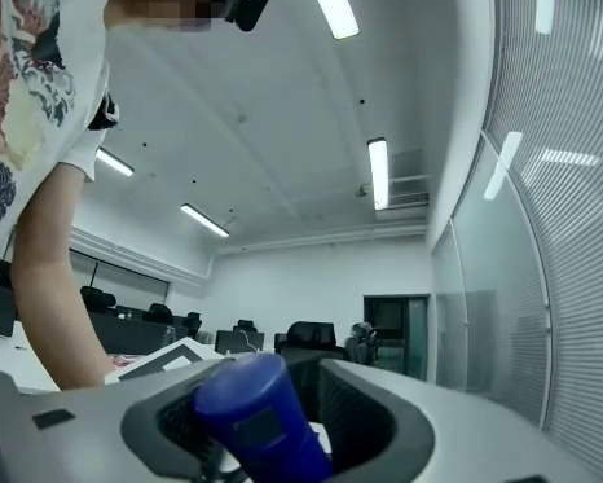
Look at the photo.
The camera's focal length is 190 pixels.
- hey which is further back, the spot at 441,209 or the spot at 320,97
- The spot at 441,209
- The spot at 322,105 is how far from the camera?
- 7.4ft
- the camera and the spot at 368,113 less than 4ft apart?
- No
